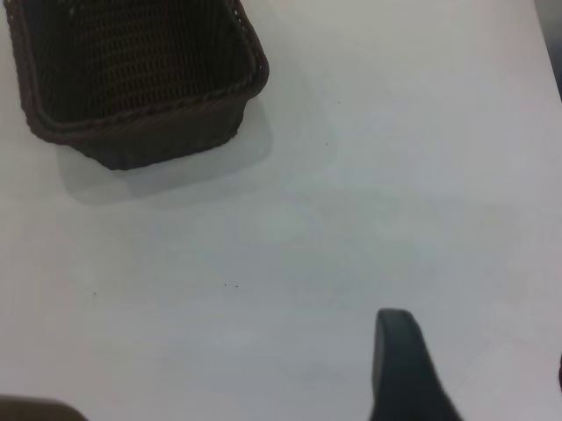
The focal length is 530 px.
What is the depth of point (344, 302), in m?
0.45
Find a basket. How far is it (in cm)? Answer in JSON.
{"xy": [133, 88], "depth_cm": 54.2}
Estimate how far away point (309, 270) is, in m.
0.47
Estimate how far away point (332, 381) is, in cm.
41.9
